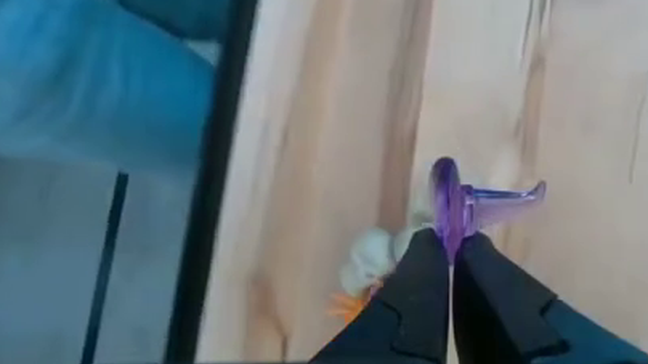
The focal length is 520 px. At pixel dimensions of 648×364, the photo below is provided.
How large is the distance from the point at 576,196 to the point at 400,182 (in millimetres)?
61

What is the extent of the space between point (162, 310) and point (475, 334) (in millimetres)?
1591

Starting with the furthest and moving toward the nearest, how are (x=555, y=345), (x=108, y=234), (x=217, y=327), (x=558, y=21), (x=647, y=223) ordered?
1. (x=108, y=234)
2. (x=217, y=327)
3. (x=558, y=21)
4. (x=647, y=223)
5. (x=555, y=345)

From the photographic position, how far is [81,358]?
1786 millimetres

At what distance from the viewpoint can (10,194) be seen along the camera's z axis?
2.332 meters

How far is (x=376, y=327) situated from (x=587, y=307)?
0.098 meters

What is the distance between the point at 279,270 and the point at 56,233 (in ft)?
6.726

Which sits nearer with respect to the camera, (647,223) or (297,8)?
(647,223)

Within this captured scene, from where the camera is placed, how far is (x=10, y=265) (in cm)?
222.1

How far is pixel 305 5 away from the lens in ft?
0.749

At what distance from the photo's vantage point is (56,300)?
6.414ft

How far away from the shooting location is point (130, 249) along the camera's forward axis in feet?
5.660

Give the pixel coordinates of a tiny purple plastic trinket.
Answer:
(448, 202)

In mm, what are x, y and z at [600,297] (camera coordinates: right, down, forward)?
(76, 32, 134)

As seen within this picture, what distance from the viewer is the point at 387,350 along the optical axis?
6.0cm

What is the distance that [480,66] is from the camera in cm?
16.9

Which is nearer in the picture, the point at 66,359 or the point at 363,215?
the point at 363,215

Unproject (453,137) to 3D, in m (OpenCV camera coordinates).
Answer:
(0.044, -0.015, 0.172)
